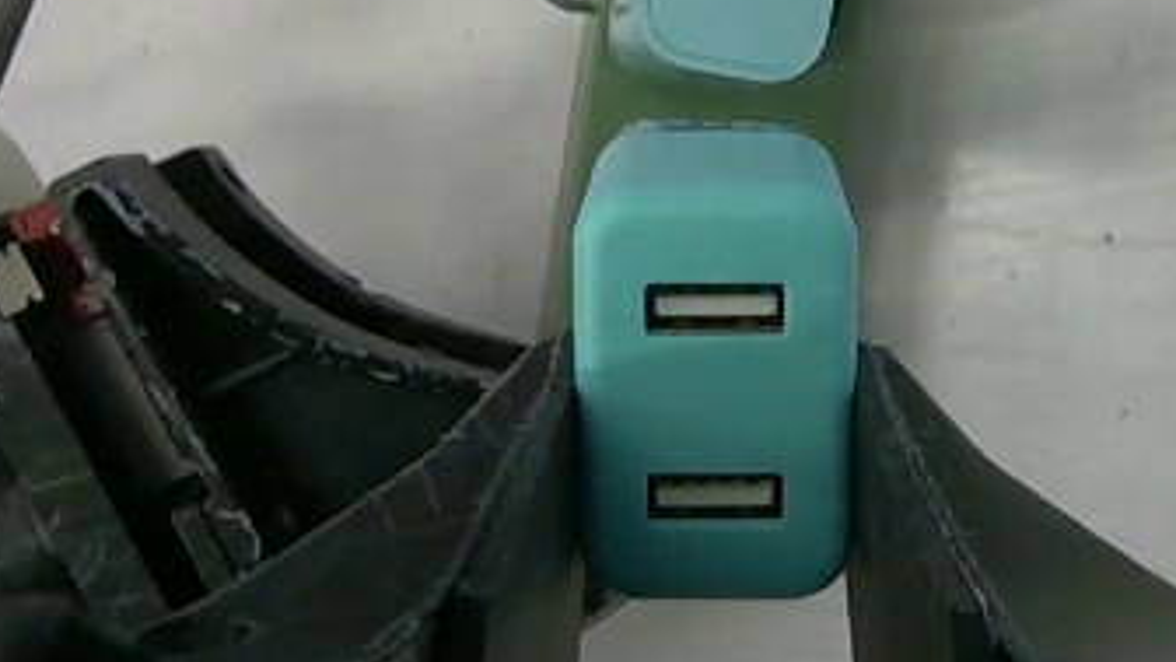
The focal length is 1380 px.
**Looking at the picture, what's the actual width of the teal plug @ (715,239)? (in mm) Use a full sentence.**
The teal plug @ (715,239) measures 26 mm across.

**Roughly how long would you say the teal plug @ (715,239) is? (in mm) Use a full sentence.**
Tip to tip, the teal plug @ (715,239) measures about 47 mm.

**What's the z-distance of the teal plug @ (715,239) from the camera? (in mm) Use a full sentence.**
The estimated depth of the teal plug @ (715,239) from the camera is 128 mm.

